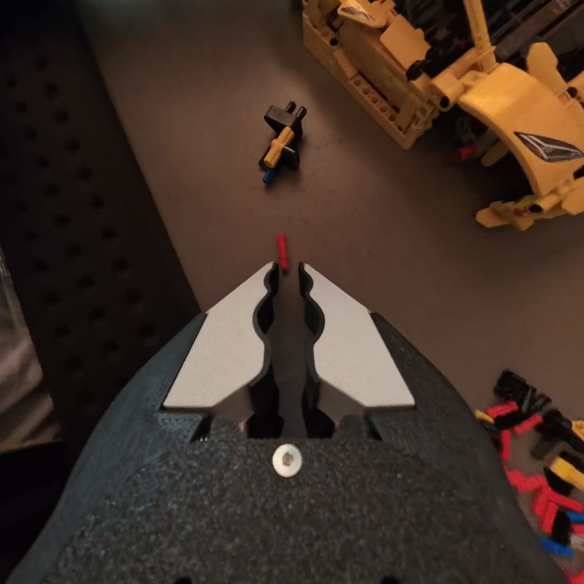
Find the depth of the spot at pixel [364, 415]. Give it in meters. Roughly is fine.
=> Depth: 0.06 m.
I need to know which is nearer the camera, the spot at pixel [159, 353] or the spot at pixel [372, 163].
=> The spot at pixel [159, 353] is in front.
I want to know how far the spot at pixel [56, 564] is from the camera. Give it in meters. Roughly is fine.
=> 0.04 m, roughly.
Identify whichever of the spot at pixel [567, 89] and the spot at pixel [295, 9] lies farther from the camera.
=> Probably the spot at pixel [295, 9].
